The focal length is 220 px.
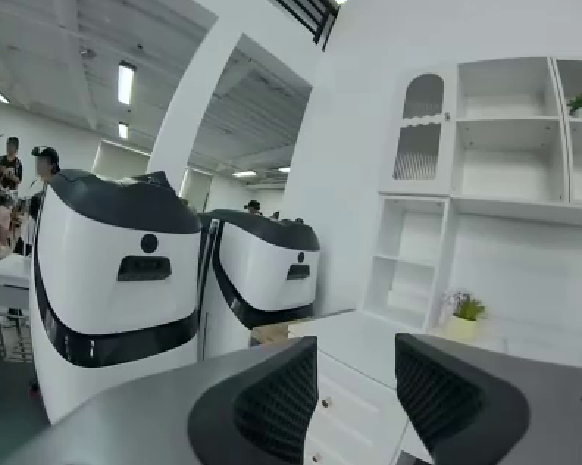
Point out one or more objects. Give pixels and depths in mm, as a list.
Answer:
- small knob (327, 402): 481 mm

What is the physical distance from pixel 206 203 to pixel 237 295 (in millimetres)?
6157

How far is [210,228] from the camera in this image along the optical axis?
1.095 metres

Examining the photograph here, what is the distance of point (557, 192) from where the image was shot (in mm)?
404

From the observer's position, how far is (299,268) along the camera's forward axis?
1064 mm

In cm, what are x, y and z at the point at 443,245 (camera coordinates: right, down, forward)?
(50.7, 4.5, 63.0)

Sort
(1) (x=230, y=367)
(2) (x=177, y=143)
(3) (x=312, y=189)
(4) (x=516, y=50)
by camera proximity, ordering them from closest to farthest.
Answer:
(1) (x=230, y=367), (4) (x=516, y=50), (2) (x=177, y=143), (3) (x=312, y=189)

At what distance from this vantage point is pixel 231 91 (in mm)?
2568

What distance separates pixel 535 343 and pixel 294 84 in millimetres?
2445

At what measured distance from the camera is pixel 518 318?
52.4 centimetres

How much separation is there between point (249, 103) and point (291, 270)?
261.1 cm

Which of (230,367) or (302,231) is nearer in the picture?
(230,367)

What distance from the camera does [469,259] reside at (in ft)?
2.344

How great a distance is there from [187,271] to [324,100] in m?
1.607

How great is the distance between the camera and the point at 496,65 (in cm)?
52.0

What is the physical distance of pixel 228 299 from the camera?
0.947m

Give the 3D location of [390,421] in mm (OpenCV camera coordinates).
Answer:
(178, 402, 349)

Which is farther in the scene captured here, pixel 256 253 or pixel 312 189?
pixel 312 189
